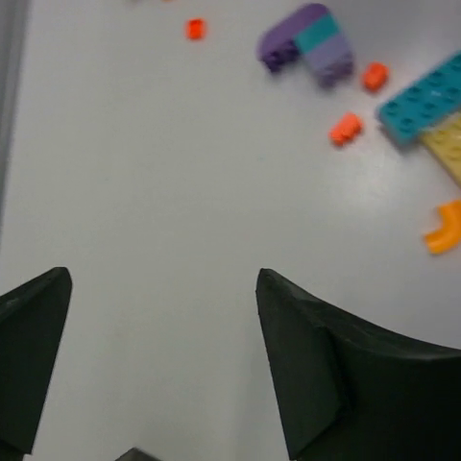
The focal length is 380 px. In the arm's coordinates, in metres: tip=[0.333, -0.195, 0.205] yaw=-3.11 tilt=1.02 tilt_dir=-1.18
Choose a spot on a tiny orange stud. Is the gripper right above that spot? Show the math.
Tiny orange stud: at (196, 26)
Spot straight below the gripper: (290, 260)
Gap right in the image ≈ -0.087 m
Gap up in the image ≈ 0.236 m
Image right, in the arm's axes = (cos(yaw), sin(yaw)) = (cos(-3.11), sin(-3.11)) = (-1.000, -0.032)
Image up, in the arm's axes = (-sin(yaw), cos(yaw)) = (0.032, -1.000)
Move = gap right × image right + gap up × image up = -0.087 × (-1.000, -0.032) + 0.236 × (0.032, -1.000) = (0.095, -0.233) m
Target = tip + move = (0.333, -0.195) + (0.095, -0.233) = (0.428, -0.428) m
Distance to move = √(0.095² + (-0.233)²) = 0.252 m
Lined up (within 0.02 m)? 0.252 ≥ 0.02, so no
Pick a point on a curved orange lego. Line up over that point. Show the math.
Curved orange lego: at (446, 237)
Spot straight below the gripper: (290, 260)
Gap right in the image ≈ 0.114 m
Gap up in the image ≈ 0.018 m
Image right, in the arm's axes = (cos(yaw), sin(yaw)) = (cos(-3.11), sin(-3.11)) = (-1.000, -0.032)
Image up, in the arm's axes = (-sin(yaw), cos(yaw)) = (0.032, -1.000)
Move = gap right × image right + gap up × image up = 0.114 × (-1.000, -0.032) + 0.018 × (0.032, -1.000) = (-0.113, -0.022) m
Target = tip + move = (0.333, -0.195) + (-0.113, -0.022) = (0.220, -0.217) m
Distance to move = √((-0.113)² + (-0.022)²) = 0.115 m
Already lined up (within 0.02 m)? 0.115 ≥ 0.02, so no
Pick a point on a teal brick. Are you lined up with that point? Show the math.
Teal brick: at (324, 28)
Spot straight below the gripper: (290, 260)
Gap right in the image ≈ 0.037 m
Gap up in the image ≈ 0.184 m
Image right, in the arm's axes = (cos(yaw), sin(yaw)) = (cos(-3.11), sin(-3.11)) = (-1.000, -0.032)
Image up, in the arm's axes = (-sin(yaw), cos(yaw)) = (0.032, -1.000)
Move = gap right × image right + gap up × image up = 0.037 × (-1.000, -0.032) + 0.184 × (0.032, -1.000) = (-0.031, -0.185) m
Target = tip + move = (0.333, -0.195) + (-0.031, -0.185) = (0.302, -0.380) m
Distance to move = √((-0.031)² + (-0.185)²) = 0.188 m
Lined up (within 0.02 m)? 0.188 ≥ 0.02, so no
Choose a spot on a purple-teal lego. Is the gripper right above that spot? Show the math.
Purple-teal lego: at (330, 60)
Spot straight below the gripper: (290, 260)
Gap right in the image ≈ 0.041 m
Gap up in the image ≈ 0.157 m
Image right, in the arm's axes = (cos(yaw), sin(yaw)) = (cos(-3.11), sin(-3.11)) = (-1.000, -0.032)
Image up, in the arm's axes = (-sin(yaw), cos(yaw)) = (0.032, -1.000)
Move = gap right × image right + gap up × image up = 0.041 × (-1.000, -0.032) + 0.157 × (0.032, -1.000) = (-0.036, -0.158) m
Target = tip + move = (0.333, -0.195) + (-0.036, -0.158) = (0.297, -0.353) m
Distance to move = √((-0.036)² + (-0.158)²) = 0.162 m
Lined up (within 0.02 m)? 0.162 ≥ 0.02, so no
